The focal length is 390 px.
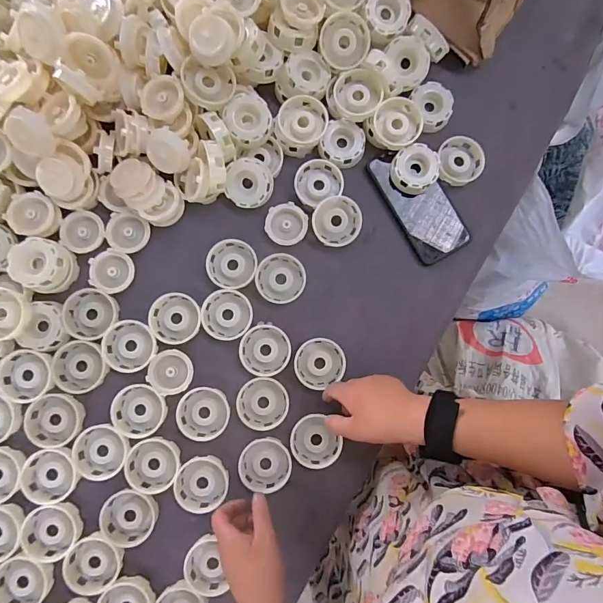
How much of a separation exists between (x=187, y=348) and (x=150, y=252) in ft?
0.431

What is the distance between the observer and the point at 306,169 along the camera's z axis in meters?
0.502

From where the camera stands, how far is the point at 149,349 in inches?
19.09

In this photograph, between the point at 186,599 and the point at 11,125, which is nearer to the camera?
the point at 11,125

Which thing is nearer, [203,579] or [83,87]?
[83,87]

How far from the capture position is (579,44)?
489 mm

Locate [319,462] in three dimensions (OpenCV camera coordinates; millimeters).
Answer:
(23, 196, 477)

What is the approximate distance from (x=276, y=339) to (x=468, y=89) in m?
0.414

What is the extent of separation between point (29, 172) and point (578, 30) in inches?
28.28

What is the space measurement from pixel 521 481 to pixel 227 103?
20.52 inches

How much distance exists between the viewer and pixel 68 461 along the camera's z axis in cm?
46.8

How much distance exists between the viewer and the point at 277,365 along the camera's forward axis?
19.29 inches

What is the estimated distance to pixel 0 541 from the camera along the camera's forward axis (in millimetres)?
470

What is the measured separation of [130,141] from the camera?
0.459 m

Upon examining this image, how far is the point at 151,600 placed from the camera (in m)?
0.461

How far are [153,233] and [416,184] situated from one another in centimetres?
33.4

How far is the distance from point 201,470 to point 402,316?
310mm

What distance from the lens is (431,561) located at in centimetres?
24.7

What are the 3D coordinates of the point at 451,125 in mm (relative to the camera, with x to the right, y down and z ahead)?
(200, -234, 506)

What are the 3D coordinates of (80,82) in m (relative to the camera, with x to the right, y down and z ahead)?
(-0.233, -0.232, 0.419)

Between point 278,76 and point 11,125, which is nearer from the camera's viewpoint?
point 11,125
